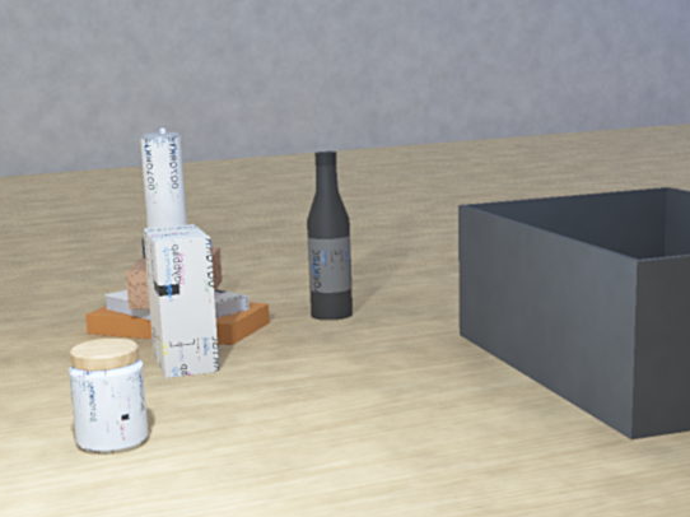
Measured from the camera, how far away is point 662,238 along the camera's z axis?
1408 mm

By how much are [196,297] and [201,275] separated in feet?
0.09

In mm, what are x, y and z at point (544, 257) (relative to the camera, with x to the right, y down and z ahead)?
(211, 0, 1110)

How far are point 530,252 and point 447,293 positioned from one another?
0.45 meters

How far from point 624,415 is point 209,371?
48.6cm

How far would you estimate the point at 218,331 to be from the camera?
1.34 meters

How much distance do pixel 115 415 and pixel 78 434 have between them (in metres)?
0.05

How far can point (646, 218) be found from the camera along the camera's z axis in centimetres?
139.5

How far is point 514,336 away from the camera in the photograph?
1194 millimetres

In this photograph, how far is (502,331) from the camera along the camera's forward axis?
1.23m

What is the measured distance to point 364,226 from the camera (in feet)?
7.28

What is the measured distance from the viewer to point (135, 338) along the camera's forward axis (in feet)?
4.56

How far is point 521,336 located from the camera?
1178 millimetres

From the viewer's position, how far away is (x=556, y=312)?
43.05 inches

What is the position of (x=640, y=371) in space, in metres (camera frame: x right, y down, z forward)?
(0.272, 0.104, 0.965)

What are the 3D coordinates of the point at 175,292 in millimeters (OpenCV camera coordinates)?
(-197, 39, 1192)
